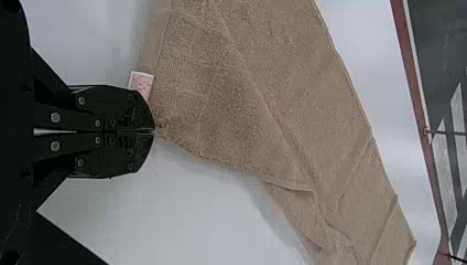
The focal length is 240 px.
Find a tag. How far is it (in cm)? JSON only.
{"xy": [142, 83], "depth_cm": 19.1}
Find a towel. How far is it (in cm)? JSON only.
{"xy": [248, 99], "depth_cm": 24.7}
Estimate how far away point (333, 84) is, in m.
0.348
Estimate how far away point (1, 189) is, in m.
0.094
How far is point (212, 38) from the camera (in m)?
0.217
